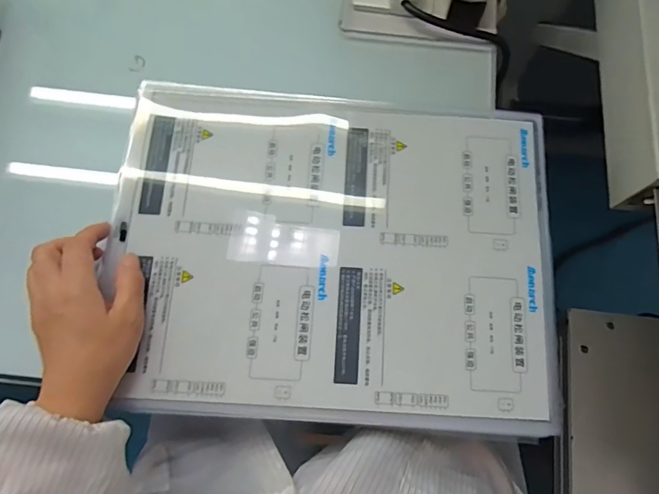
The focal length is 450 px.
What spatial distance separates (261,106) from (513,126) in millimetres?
244

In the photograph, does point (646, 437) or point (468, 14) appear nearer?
point (468, 14)

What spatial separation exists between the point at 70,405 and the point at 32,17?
18.54 inches

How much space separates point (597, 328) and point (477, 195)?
16.46 inches

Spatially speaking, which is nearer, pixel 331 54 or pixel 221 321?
pixel 221 321

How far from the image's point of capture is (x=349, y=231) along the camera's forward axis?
0.401m

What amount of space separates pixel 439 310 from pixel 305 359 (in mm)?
121

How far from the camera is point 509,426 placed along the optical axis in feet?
1.182

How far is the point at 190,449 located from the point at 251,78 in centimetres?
52.0

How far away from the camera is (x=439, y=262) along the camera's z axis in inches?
15.45

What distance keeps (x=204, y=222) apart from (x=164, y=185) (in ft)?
0.164

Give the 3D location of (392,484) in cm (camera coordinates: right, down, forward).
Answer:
(4.8, 18.1, 34.2)

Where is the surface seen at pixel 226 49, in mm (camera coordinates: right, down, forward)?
(-144, -279, 650)

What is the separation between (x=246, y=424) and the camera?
16.91 inches

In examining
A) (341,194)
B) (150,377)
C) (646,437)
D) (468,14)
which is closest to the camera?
(150,377)

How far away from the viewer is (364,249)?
1.297 ft

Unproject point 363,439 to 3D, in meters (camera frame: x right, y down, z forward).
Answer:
(0.028, 0.156, 0.364)

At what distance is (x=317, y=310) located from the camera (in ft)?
1.261

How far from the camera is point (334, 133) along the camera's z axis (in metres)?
0.428

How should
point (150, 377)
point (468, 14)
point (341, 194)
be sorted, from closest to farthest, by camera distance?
point (150, 377) < point (341, 194) < point (468, 14)

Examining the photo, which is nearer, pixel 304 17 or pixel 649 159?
pixel 649 159

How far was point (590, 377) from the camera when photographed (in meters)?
0.660

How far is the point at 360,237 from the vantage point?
40.0cm
